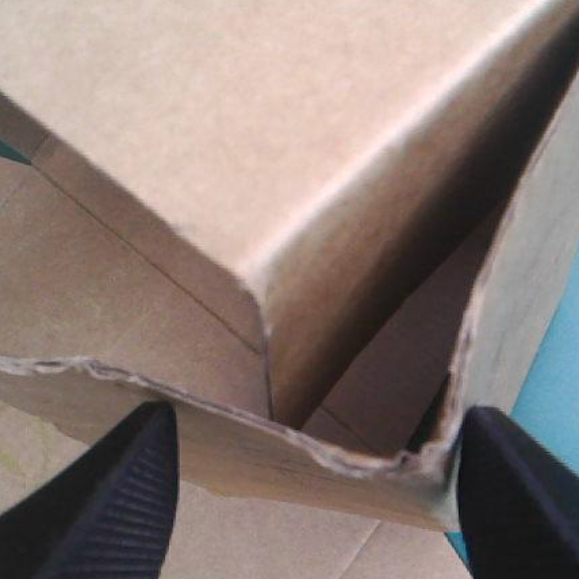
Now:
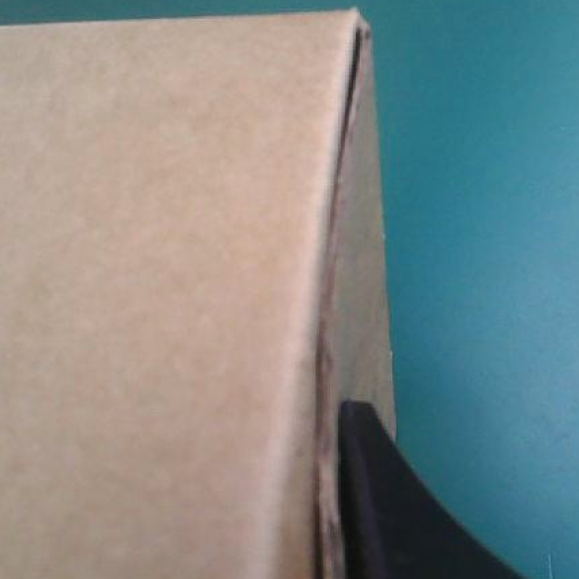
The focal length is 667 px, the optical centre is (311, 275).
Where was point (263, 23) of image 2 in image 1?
out of view
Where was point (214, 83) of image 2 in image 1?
out of view
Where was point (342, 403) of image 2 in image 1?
on the gripper
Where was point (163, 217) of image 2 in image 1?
out of view
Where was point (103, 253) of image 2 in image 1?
out of view
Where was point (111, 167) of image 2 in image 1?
out of view
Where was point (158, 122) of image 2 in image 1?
out of view
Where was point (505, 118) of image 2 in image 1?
out of view
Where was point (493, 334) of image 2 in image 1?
out of view
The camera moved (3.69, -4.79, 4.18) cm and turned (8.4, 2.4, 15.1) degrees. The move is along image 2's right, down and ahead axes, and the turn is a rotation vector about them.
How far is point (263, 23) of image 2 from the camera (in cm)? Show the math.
Match in image 1: out of view, so can't triangulate
Depth ≈ 12.1 cm
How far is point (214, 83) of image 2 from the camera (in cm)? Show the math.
Match in image 1: out of view, so can't triangulate
Depth ≈ 11.3 cm
